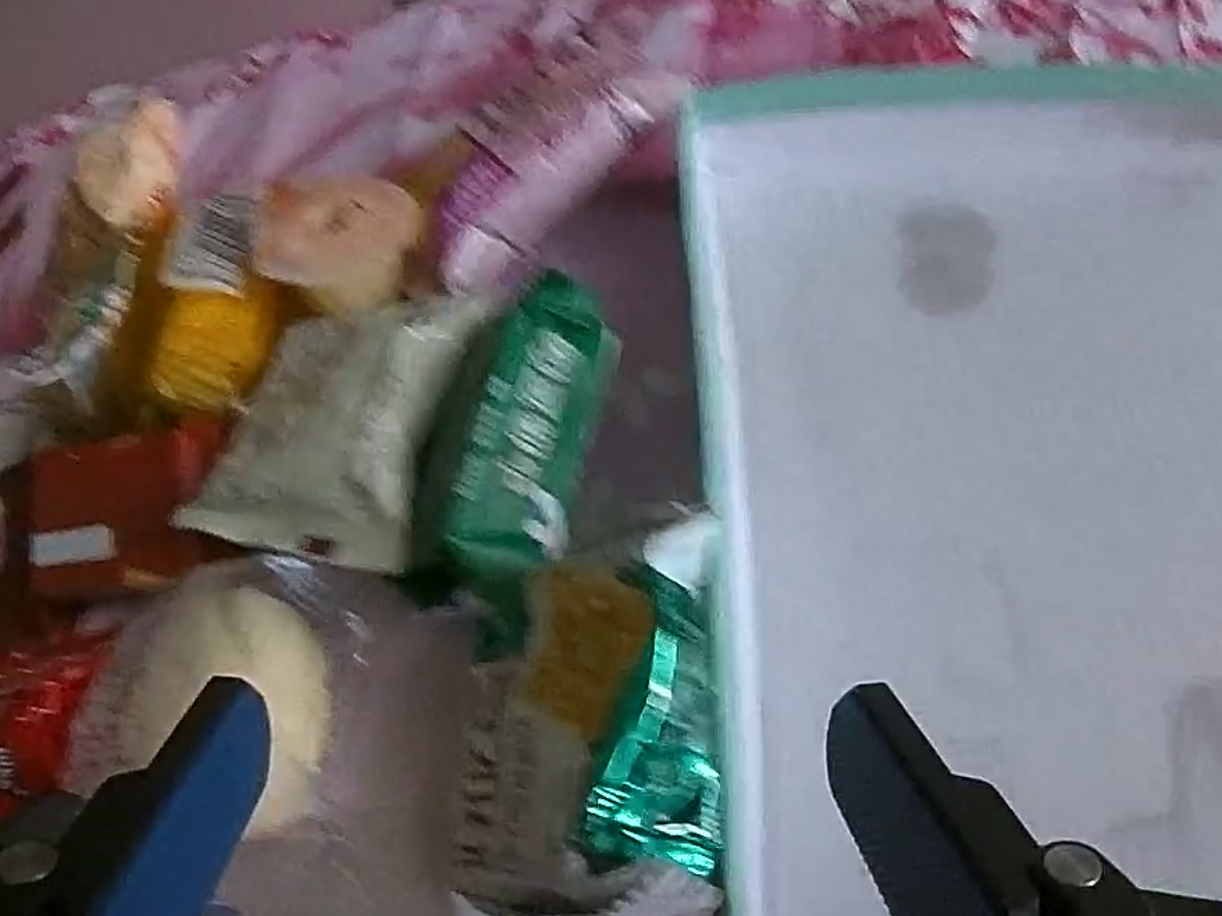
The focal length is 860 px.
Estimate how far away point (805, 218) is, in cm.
23.7
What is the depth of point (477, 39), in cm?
34.4
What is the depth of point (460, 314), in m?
0.216
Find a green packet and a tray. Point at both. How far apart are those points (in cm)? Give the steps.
Green packet: at (513, 431), depth ~ 17.9 cm
Tray: at (1169, 424), depth ~ 17.1 cm
Difference in the image plane ~ 16.3 cm
Depth difference = 17.9 - 17.1 = 0.8 cm
Straight-line distance = sqrt(difference in the image plane**2 + depth difference**2) = sqrt(16.3**2 + 0.8**2) = 16.3 cm
